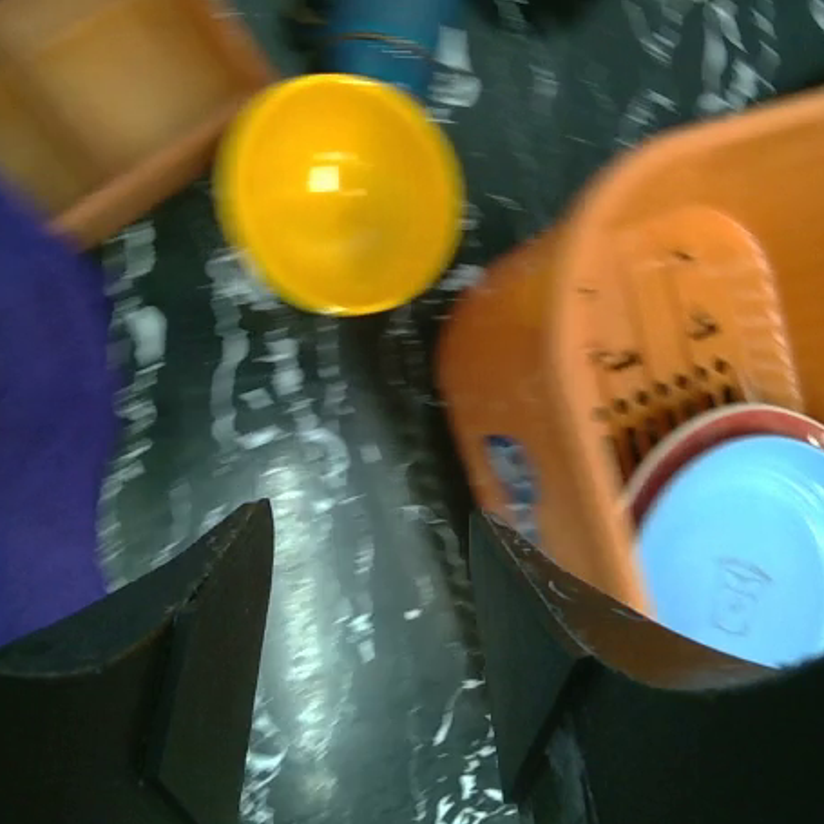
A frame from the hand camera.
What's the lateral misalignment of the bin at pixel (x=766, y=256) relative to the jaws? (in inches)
right: 9.5 inches
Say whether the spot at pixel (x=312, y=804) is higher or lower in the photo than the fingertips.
lower
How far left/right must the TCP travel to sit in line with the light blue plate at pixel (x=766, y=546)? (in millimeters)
right: 233 millimeters
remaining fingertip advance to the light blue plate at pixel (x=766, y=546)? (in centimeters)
approximately 14.4 centimeters
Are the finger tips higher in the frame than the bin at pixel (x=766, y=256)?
no
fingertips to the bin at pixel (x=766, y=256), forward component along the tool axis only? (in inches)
approximately 11.5 inches
